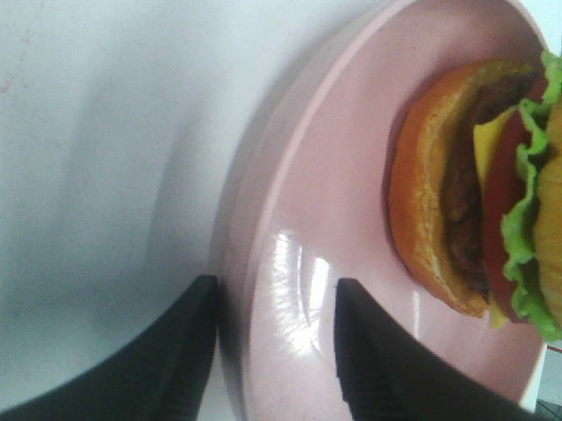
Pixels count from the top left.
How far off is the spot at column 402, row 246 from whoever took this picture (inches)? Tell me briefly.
Along the camera's viewing axis, the spot at column 402, row 246 is 6 in out.
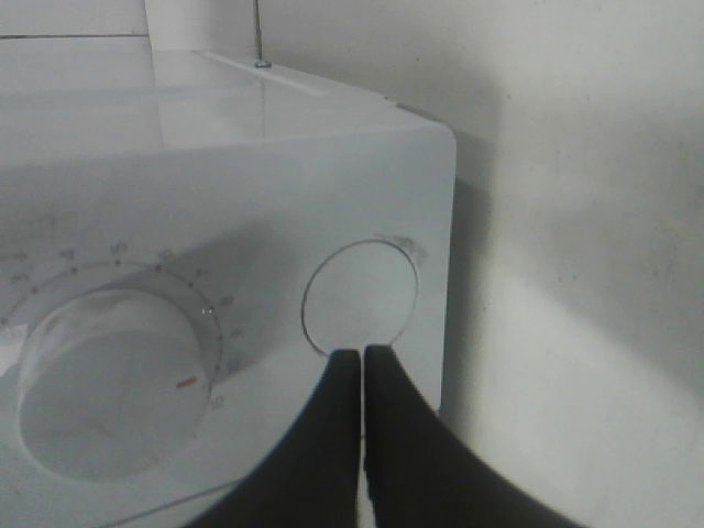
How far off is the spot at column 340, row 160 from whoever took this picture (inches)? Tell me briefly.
Along the camera's viewing axis, the spot at column 340, row 160 is 5 in out.
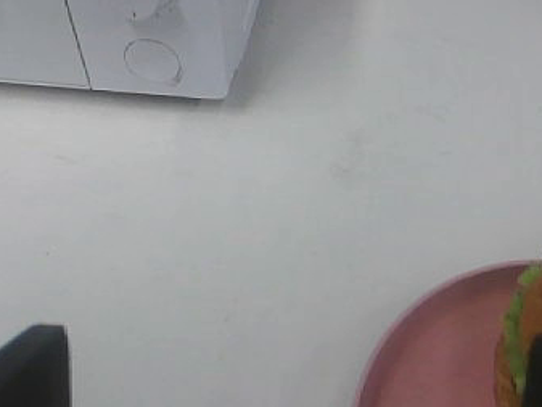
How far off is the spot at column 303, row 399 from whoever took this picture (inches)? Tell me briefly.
Along the camera's viewing axis, the spot at column 303, row 399 is 16 in out.
